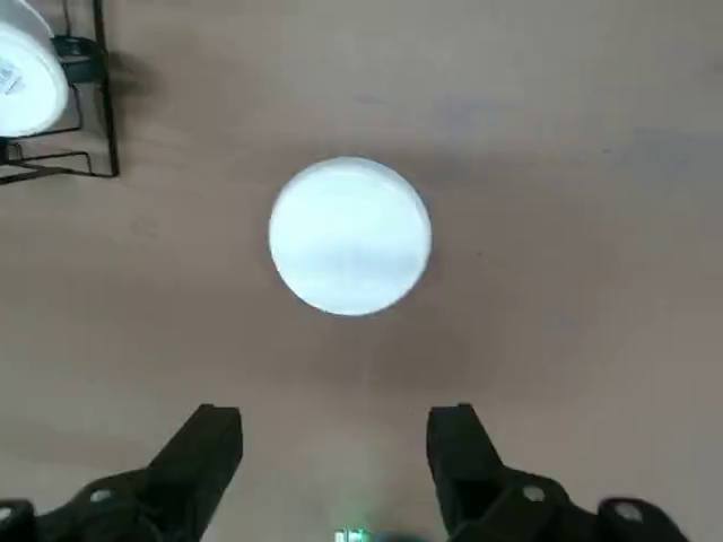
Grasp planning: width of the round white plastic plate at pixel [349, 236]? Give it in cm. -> 17.5 centimetres
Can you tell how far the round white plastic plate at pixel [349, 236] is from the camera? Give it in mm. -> 468 millimetres
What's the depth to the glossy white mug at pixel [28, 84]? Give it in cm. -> 33.2 centimetres
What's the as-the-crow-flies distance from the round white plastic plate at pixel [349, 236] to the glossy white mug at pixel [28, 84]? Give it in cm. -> 29.6 centimetres
